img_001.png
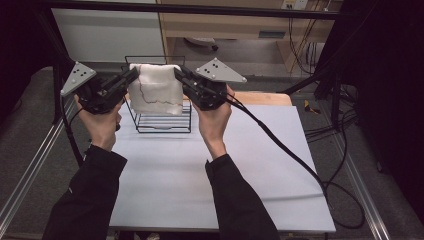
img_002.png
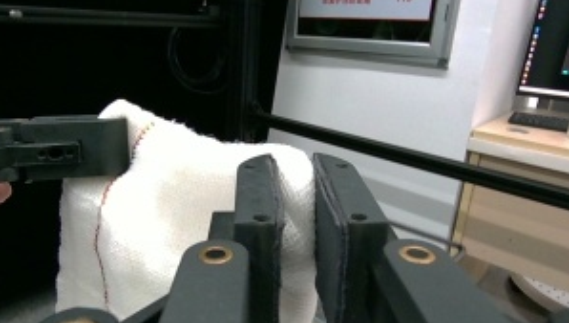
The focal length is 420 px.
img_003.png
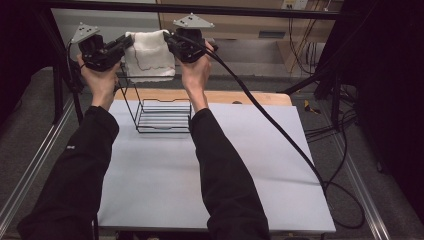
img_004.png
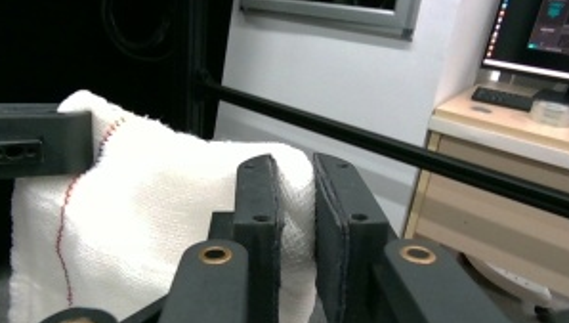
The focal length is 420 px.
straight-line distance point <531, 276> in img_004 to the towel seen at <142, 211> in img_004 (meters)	1.32
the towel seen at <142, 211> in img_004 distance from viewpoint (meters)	0.15
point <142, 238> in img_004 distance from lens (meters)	0.15
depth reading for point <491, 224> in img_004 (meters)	1.23
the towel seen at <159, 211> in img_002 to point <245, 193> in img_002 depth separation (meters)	0.07
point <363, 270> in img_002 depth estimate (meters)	0.08
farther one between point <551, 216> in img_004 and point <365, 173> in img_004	point <365, 173> in img_004
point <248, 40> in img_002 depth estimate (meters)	1.38
